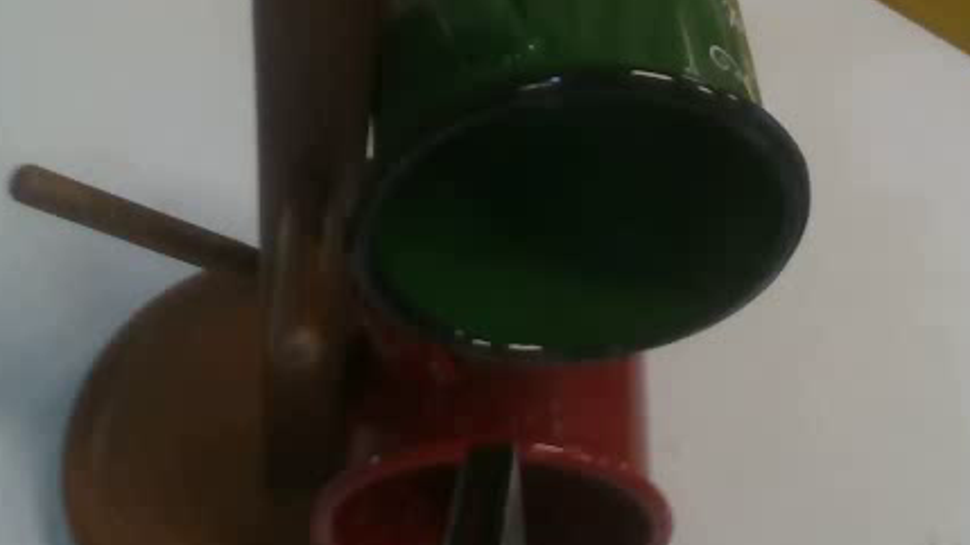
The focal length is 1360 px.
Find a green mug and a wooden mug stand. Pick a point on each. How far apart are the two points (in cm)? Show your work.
Green mug: at (586, 191), depth ≈ 31.1 cm
Wooden mug stand: at (204, 444), depth ≈ 42.5 cm
Difference in the image plane ≈ 13.9 cm
Depth difference = 42.5 - 31.1 = 11.4 cm
Distance = √(difference in the image plane² + depth difference²) = √(13.9² + 11.4²) = 18.0 cm
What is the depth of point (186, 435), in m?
0.43
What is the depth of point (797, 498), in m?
0.47
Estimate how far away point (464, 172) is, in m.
0.31
